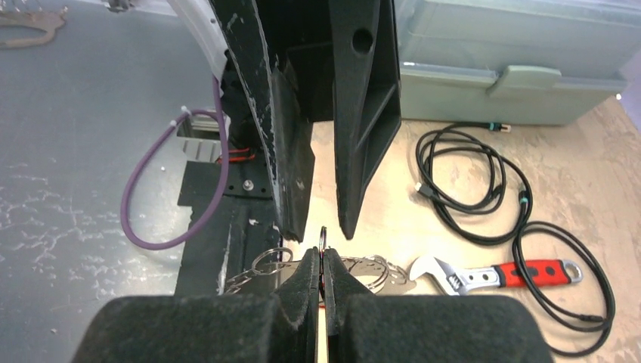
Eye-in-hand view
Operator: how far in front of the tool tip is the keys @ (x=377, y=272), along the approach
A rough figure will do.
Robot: 12 centimeters
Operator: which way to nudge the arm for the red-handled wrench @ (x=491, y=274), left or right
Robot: Right
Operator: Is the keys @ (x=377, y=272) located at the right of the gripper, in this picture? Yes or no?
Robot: Yes
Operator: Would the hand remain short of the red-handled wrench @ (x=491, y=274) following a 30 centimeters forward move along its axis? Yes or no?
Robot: No
